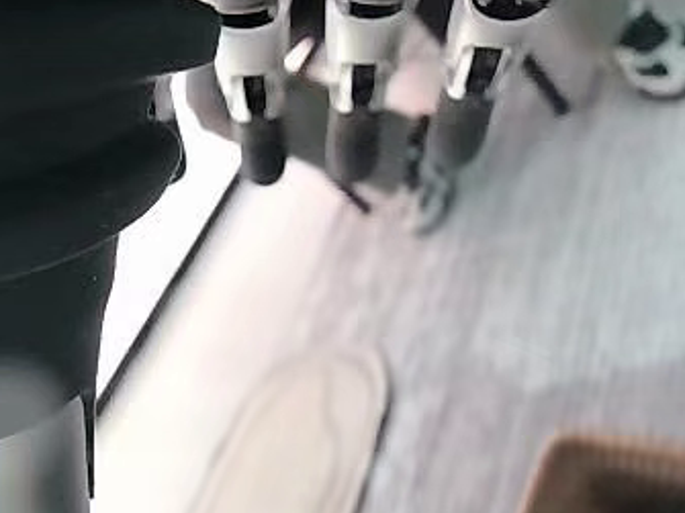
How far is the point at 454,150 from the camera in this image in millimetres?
179

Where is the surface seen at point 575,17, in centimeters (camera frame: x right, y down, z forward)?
(33.1, -34.1, 104.3)

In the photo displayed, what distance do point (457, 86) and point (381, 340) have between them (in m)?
0.913

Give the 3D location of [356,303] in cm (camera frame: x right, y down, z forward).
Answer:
(2.5, 8.5, 116.7)

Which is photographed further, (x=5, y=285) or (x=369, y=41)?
(x=369, y=41)

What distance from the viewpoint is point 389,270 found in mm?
1164

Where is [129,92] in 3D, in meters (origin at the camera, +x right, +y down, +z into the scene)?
(-0.021, -0.016, 0.064)

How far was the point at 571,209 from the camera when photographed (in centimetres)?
96.9

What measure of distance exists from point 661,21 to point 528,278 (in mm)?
410

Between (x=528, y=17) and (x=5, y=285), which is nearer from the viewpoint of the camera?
(x=5, y=285)

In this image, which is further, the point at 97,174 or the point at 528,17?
the point at 528,17

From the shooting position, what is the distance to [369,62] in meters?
0.160

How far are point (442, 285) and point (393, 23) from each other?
91.8 cm

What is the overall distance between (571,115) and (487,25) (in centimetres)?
101.7

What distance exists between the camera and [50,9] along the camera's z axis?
2.02 inches

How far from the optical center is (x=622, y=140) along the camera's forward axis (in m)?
0.984

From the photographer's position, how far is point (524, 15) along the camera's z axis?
0.132 m

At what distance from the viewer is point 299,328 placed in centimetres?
124.2

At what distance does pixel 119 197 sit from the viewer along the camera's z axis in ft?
0.209

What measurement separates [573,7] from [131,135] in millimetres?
1089
